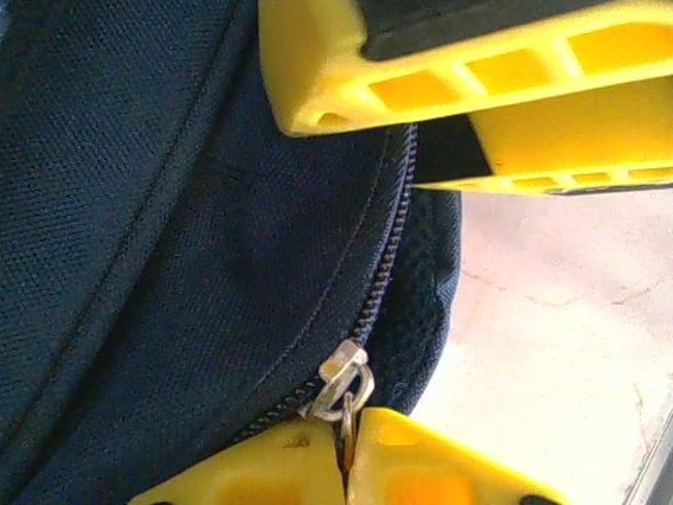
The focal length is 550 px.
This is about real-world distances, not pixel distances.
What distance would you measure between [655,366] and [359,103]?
8.48 inches

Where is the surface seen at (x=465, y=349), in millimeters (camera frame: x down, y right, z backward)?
(34, 46, -194)

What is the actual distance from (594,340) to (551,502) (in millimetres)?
171

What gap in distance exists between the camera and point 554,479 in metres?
0.198

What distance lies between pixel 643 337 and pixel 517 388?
0.067 meters

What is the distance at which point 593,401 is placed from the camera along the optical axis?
0.210 metres

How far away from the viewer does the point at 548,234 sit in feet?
0.709

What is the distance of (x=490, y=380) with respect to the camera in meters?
0.196

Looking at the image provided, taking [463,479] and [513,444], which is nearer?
[463,479]

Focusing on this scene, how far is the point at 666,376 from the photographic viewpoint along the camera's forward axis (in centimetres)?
22.5

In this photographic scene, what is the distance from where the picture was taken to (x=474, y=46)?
48mm

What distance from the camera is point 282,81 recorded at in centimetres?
6.8

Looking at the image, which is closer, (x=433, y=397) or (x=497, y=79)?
(x=497, y=79)

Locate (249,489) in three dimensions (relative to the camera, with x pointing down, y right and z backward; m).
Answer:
(0.031, -0.011, -0.072)

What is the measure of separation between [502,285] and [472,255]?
1.7cm

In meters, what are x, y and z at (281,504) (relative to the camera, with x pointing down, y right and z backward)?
(0.033, -0.007, -0.072)

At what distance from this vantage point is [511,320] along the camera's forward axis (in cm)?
20.3

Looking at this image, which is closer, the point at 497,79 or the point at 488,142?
the point at 497,79

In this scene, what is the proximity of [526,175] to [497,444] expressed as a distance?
12.0 centimetres

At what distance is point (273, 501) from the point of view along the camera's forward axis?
73 millimetres

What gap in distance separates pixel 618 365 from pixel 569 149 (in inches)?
5.81

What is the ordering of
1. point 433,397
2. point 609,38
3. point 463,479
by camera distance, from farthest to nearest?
point 433,397 > point 463,479 > point 609,38

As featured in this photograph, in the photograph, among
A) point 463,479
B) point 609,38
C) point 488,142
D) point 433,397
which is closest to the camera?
point 609,38
